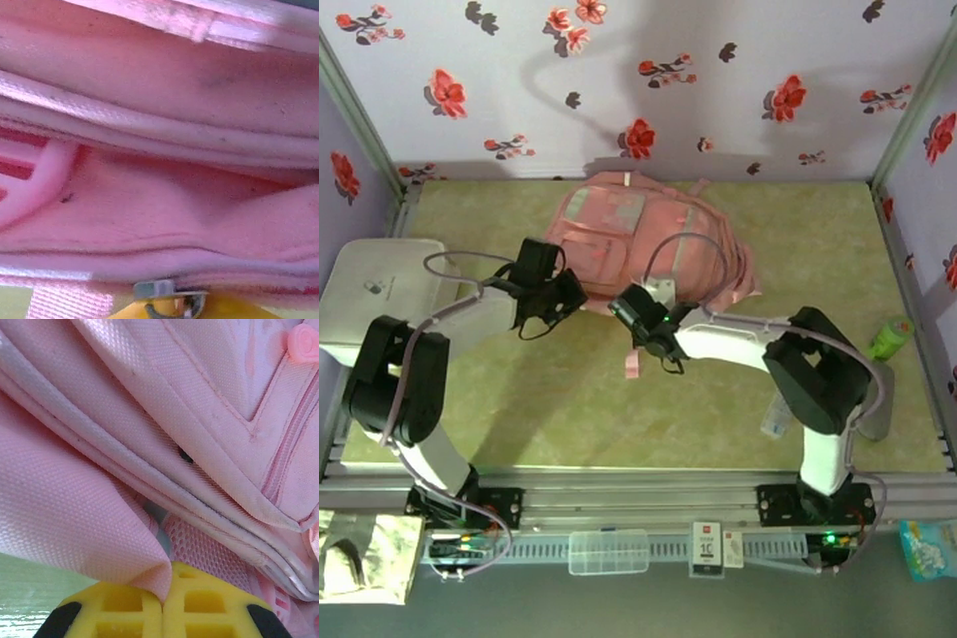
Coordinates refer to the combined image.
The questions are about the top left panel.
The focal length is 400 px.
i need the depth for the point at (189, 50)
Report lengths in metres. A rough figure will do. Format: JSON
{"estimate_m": 0.08}
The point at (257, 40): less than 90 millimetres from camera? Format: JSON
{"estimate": true}
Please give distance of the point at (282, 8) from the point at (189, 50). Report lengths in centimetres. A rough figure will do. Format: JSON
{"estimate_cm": 2}
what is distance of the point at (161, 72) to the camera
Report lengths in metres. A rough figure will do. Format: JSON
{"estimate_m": 0.08}
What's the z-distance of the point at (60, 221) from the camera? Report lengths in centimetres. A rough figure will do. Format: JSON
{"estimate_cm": 8}
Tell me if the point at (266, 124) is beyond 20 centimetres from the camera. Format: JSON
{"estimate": false}
